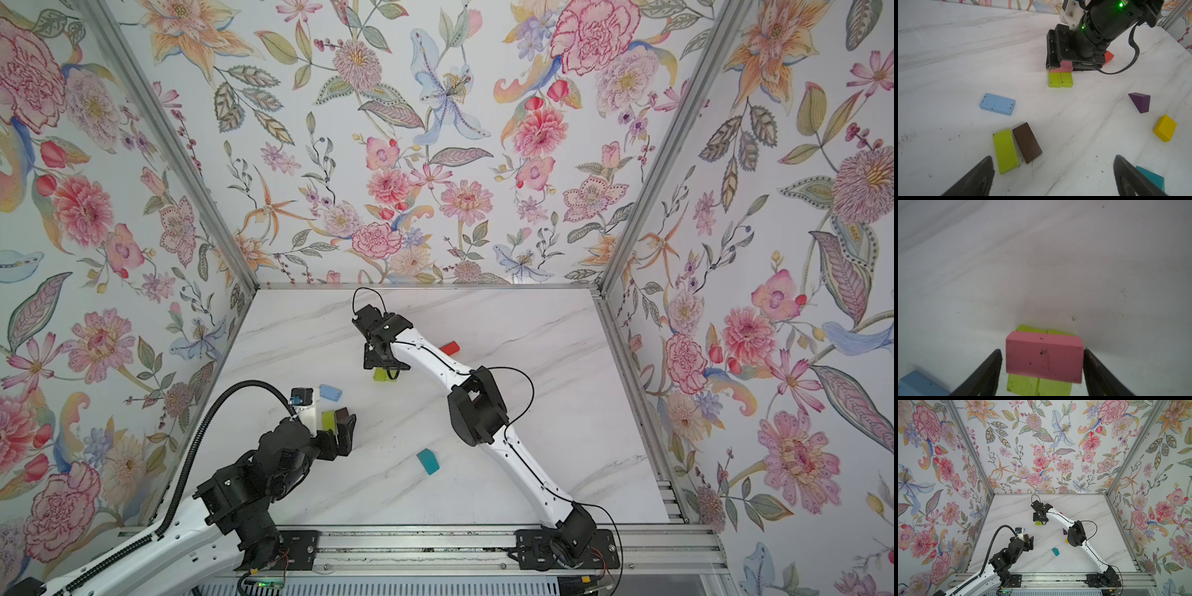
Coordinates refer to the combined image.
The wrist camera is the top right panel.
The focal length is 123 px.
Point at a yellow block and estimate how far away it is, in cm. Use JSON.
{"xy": [1164, 127], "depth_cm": 28.6}
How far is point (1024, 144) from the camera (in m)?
0.212
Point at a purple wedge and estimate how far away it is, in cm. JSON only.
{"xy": [1140, 102], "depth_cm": 31.1}
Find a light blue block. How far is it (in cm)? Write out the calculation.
Pixel: (997, 104)
Edge pixels: (981, 100), (1014, 108)
Apparent size = sqrt((1014 - 981)**2 + (108 - 100)**2) = 34 px
True size ~ 6.3 cm
Distance = focal length * true size / apparent size = 123 * 6.3 / 34 = 22.8 cm
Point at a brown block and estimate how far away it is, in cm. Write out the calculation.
Pixel: (1026, 142)
Edge pixels: (1018, 125), (1035, 158)
Apparent size = sqrt((1035 - 1018)**2 + (158 - 125)**2) = 37 px
True size ~ 6.3 cm
Distance = focal length * true size / apparent size = 123 * 6.3 / 37 = 20.9 cm
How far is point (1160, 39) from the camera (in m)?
0.574
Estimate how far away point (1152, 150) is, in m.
0.267
